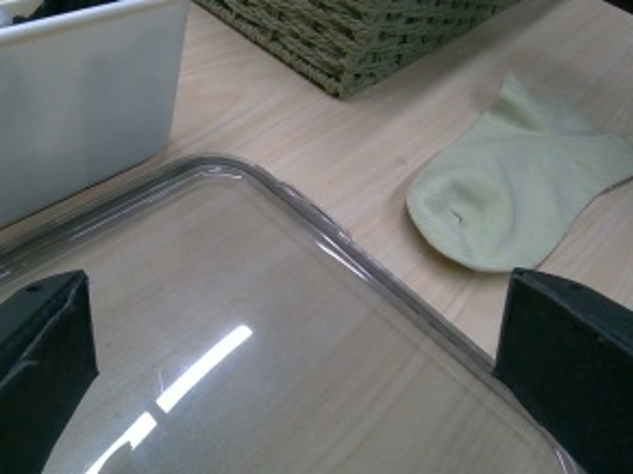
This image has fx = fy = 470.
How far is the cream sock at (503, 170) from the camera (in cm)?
24.9
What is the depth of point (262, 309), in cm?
17.7
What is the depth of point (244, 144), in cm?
23.3
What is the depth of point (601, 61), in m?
0.37
